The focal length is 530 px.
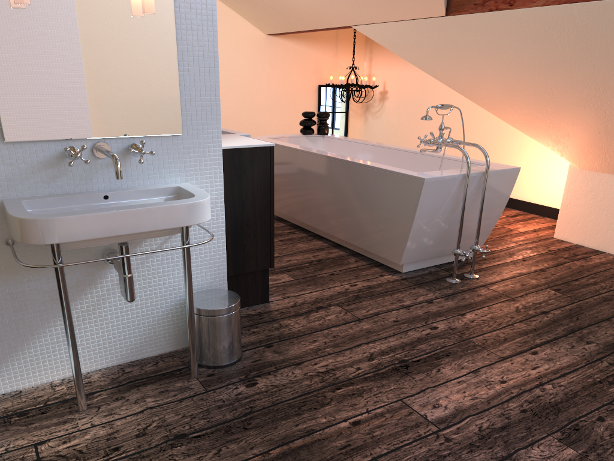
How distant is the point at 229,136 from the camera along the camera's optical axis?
2808mm

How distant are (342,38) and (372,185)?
370cm

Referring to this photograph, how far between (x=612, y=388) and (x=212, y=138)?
1.90m

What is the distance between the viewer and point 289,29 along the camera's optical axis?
17.3ft

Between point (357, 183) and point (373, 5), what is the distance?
1591 millimetres

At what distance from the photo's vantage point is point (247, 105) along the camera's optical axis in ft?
19.3

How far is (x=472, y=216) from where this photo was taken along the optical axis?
326 cm

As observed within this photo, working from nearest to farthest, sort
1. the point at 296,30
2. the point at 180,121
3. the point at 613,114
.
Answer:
the point at 180,121 → the point at 613,114 → the point at 296,30

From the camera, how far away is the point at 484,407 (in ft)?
6.59

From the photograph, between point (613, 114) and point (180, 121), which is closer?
point (180, 121)

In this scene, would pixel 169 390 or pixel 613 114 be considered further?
pixel 613 114

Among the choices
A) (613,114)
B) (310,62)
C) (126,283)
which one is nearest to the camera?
(126,283)

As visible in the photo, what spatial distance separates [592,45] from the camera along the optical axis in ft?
9.96

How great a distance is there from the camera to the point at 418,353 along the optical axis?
2.38 m

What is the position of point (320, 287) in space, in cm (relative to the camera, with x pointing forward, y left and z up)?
(309, -8, -21)

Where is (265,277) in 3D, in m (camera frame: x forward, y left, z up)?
(2.80, 0.22, -0.14)

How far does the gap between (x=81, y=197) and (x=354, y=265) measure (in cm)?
195

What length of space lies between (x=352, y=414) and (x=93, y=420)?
0.93m

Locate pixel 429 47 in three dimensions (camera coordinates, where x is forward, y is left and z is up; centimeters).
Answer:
(404, -93, 155)

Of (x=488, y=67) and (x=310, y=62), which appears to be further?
(x=310, y=62)

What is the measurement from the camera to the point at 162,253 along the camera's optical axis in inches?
85.4

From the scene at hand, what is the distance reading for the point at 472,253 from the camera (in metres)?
3.24

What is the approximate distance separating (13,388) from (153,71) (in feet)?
4.30
